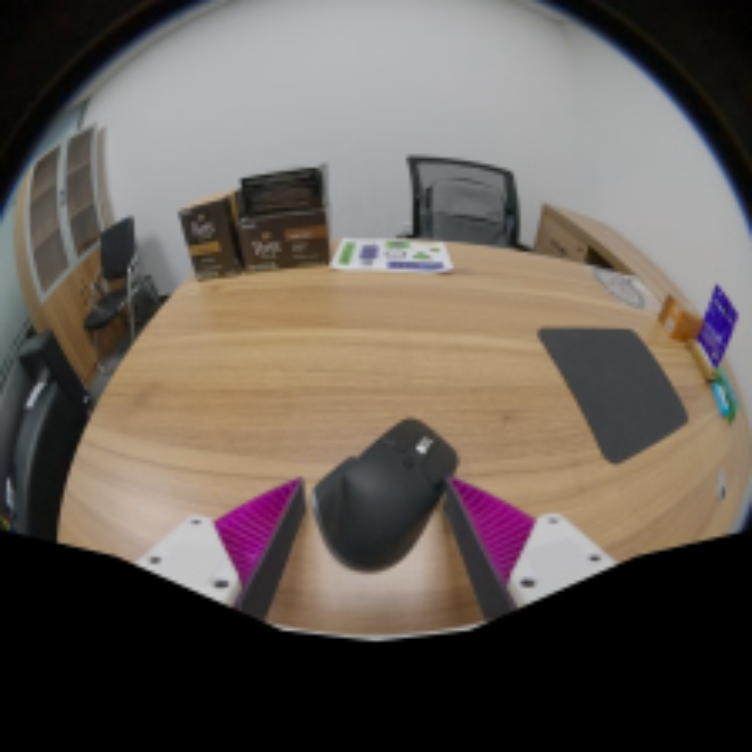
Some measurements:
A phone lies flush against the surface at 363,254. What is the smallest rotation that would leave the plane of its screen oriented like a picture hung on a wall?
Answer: approx. 90°
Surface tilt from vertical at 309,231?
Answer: approx. 1°
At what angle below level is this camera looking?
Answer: approx. 48°
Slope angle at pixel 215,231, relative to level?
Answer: approx. 88°
